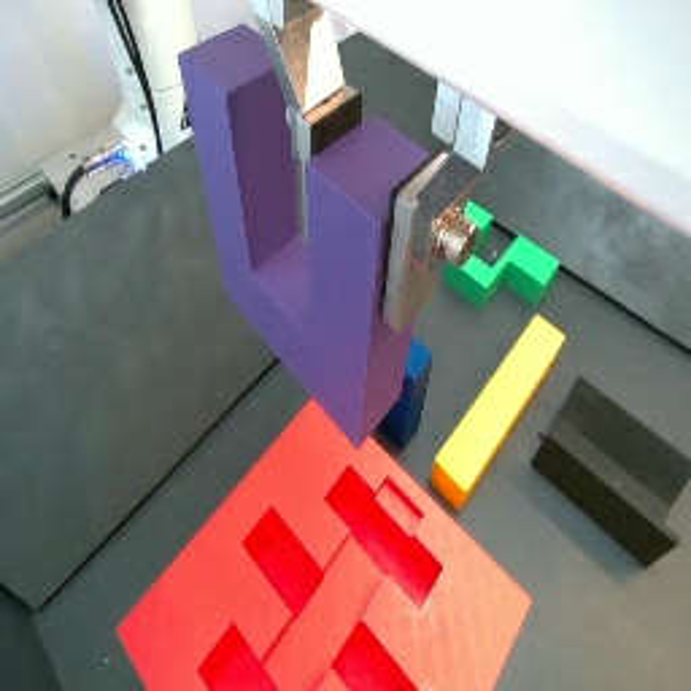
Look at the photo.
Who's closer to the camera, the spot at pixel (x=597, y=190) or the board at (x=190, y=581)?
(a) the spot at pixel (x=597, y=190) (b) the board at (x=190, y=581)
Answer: (b)
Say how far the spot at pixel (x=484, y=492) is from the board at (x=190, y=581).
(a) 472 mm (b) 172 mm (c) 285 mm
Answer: (c)
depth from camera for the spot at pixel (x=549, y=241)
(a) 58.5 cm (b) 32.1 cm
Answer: (a)
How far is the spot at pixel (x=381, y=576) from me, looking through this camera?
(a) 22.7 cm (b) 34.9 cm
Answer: (b)
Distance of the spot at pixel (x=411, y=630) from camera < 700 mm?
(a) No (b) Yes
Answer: (b)
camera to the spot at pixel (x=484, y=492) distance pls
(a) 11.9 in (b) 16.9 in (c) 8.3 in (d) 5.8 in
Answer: (b)
